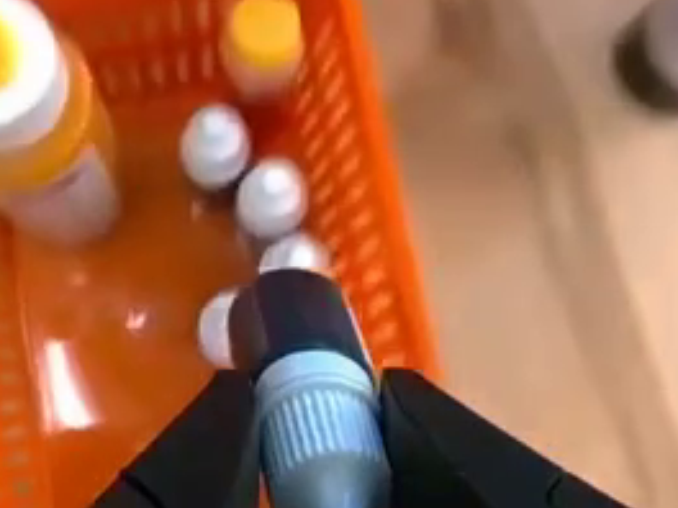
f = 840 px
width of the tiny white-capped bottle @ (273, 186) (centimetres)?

I'd say 2.0 cm.

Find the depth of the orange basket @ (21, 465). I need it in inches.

8.4 in from the camera.

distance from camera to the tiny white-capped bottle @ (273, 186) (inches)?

It's 7.9 in away.

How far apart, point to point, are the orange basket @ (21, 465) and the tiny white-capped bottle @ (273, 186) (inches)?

roughly 3.8 in

